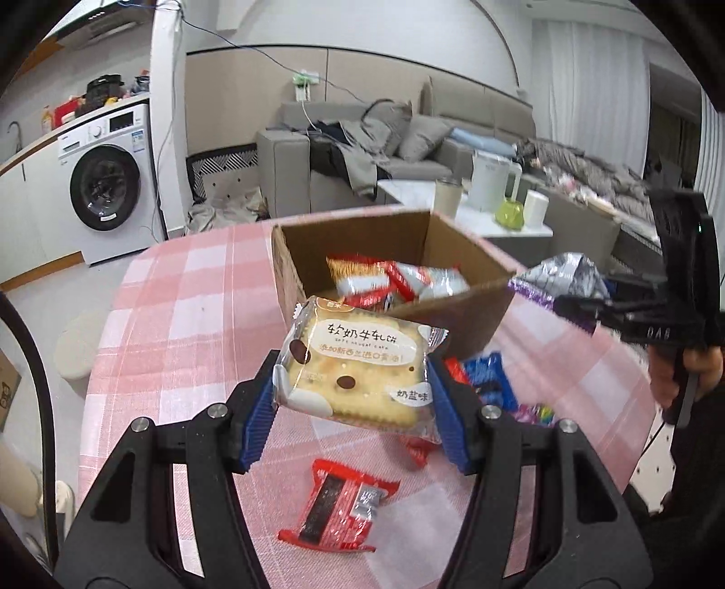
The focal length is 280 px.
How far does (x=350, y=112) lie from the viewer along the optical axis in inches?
93.86

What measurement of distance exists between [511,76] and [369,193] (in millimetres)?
3347

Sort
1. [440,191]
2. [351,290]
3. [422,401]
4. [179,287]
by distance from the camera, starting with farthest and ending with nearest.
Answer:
[440,191] > [179,287] > [351,290] > [422,401]

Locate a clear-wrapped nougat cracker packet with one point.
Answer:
[358, 363]

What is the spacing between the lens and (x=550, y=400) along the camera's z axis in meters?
0.318

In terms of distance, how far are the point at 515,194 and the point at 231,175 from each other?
2.581 meters

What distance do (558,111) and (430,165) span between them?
101.42 inches

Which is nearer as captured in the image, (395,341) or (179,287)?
(395,341)

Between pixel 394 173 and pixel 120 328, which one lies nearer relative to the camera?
pixel 120 328

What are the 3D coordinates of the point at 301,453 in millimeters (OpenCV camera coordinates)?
(-58, 180, 256)

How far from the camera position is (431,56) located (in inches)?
93.52

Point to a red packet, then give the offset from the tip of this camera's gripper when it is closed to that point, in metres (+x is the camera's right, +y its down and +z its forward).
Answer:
[340, 503], offset (-0.012, 0.146, 0.048)

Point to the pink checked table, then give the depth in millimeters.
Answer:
(190, 317), 405 millimeters

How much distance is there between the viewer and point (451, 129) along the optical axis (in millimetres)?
2363

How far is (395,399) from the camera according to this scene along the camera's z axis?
10.4 cm

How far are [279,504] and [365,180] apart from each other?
1.935 m

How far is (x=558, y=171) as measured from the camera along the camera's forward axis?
2.221 m

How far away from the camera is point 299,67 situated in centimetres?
206.5

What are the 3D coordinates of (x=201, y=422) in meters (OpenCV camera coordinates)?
(-0.045, 0.041, 0.066)

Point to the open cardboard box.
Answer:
(313,236)

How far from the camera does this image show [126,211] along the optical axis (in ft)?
5.261
